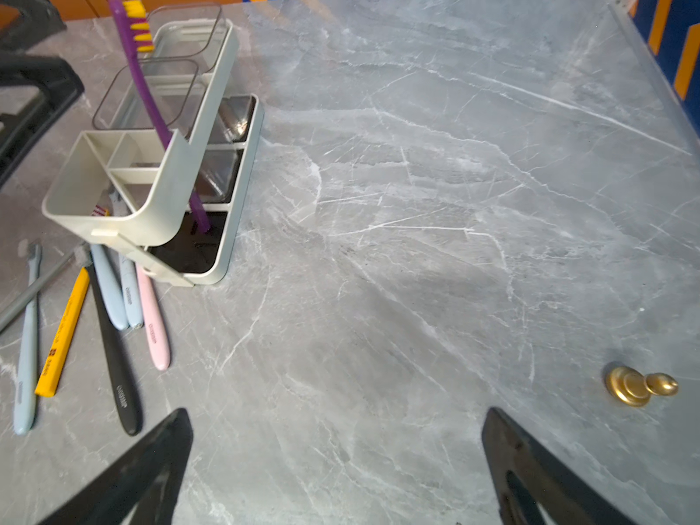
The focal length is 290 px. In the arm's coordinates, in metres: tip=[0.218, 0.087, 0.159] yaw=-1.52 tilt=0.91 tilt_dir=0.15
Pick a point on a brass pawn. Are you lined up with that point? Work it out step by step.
Brass pawn: at (638, 385)
Spot straight below the gripper: (361, 412)
Offset right in the image ≈ 0.195 m
Offset up in the image ≈ 0.019 m
Image right, in the arm's axes = (cos(yaw), sin(yaw)) = (cos(-1.52), sin(-1.52)) = (0.051, -0.999)
Image up, in the arm's axes = (-sin(yaw), cos(yaw)) = (0.999, 0.051)
Move = offset right * image right + offset up * image up = 0.195 * (0.051, -0.999) + 0.019 * (0.999, 0.051) = (0.029, -0.194) m
Target = tip + move = (0.218, 0.087) + (0.029, -0.194) = (0.247, -0.107) m
Length of the move = sqrt(0.029^2 + (-0.194)^2) = 0.196 m
Lined up (within 0.02 m)? 0.196 >= 0.02, so no
